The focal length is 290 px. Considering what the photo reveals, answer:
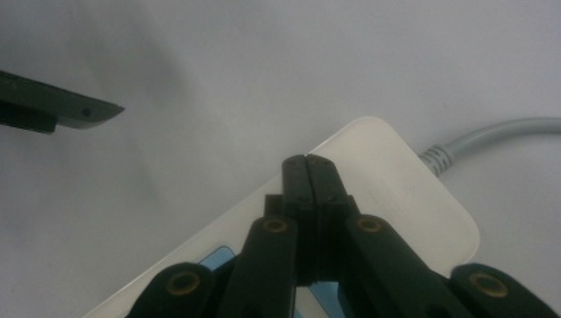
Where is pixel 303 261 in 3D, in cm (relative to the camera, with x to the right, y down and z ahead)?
(0.7, 2.8, 7.9)

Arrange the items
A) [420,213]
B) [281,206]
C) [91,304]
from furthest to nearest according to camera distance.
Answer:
[91,304], [420,213], [281,206]

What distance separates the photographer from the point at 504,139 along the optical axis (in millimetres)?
151

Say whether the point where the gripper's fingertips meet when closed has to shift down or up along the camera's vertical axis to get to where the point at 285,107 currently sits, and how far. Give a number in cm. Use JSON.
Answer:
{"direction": "up", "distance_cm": 3.5}

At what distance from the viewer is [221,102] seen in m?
0.16

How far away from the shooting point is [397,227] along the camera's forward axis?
0.11 metres

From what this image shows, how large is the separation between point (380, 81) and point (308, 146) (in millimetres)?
56

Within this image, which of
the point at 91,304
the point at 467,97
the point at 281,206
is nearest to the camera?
the point at 281,206

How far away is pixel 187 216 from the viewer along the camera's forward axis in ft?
0.48

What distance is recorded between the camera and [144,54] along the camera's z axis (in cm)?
17.0

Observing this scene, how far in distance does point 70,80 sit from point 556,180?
0.27m

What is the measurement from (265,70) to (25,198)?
144 millimetres

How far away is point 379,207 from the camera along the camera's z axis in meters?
0.12

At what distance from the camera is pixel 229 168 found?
0.15 m

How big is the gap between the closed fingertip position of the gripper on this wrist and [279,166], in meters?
0.04

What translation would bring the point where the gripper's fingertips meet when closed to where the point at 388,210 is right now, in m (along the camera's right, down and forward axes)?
(0.035, 0.014, 0.003)

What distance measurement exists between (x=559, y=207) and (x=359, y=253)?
0.14 metres

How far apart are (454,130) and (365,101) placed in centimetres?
5.0

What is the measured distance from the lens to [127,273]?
14.0 centimetres

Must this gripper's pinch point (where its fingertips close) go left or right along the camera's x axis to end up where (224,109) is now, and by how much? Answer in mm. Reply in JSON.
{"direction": "left", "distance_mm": 40}

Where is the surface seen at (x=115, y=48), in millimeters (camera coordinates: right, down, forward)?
(-98, -66, 171)

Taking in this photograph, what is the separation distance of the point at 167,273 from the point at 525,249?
0.537 ft

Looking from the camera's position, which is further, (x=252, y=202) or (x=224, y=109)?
(x=224, y=109)

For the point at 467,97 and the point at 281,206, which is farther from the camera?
the point at 467,97

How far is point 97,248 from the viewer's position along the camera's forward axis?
0.468 feet

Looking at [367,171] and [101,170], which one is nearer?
[367,171]

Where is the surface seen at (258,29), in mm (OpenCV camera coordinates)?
(-13, -77, 172)
